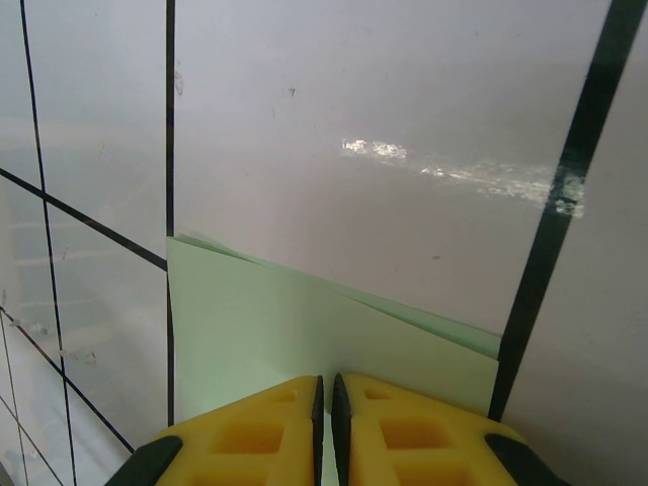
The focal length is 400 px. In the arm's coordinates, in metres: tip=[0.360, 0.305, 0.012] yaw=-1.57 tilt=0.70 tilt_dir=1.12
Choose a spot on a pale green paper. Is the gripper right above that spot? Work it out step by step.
Pale green paper: at (255, 326)
Spot straight below the gripper: (332, 394)
Error right in the image ≈ -0.026 m
Error up in the image ≈ 0.011 m
Image right, in the arm's axes = (cos(yaw), sin(yaw)) = (cos(-1.57), sin(-1.57)) = (0.001, -1.000)
Image up, in the arm's axes = (-sin(yaw), cos(yaw)) = (1.000, 0.001)
Move = error right · image right + error up · image up = -0.026 · (0.001, -1.000) + 0.011 · (1.000, 0.001) = (0.011, 0.026) m
Goal = tip + move = (0.360, 0.305) + (0.011, 0.026) = (0.371, 0.331) m
Distance to move = √(0.011² + 0.026²) = 0.028 m
Lined up (within 0.02 m)? 0.028 ≥ 0.02, so no
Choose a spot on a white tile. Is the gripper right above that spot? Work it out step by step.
White tile: at (458, 93)
Spot straight below the gripper: (332, 394)
Error right in the image ≈ 0.027 m
Error up in the image ≈ 0.063 m
Image right, in the arm's axes = (cos(yaw), sin(yaw)) = (cos(-1.57), sin(-1.57)) = (0.001, -1.000)
Image up, in the arm's axes = (-sin(yaw), cos(yaw)) = (1.000, 0.001)
Move = error right · image right + error up · image up = 0.027 · (0.001, -1.000) + 0.063 · (1.000, 0.001) = (0.063, -0.027) m
Goal = tip + move = (0.360, 0.305) + (0.063, -0.027) = (0.423, 0.278) m
Distance to move = √(0.063² + (-0.027)²) = 0.069 m
Lined up (within 0.02 m)? 0.069 ≥ 0.02, so no
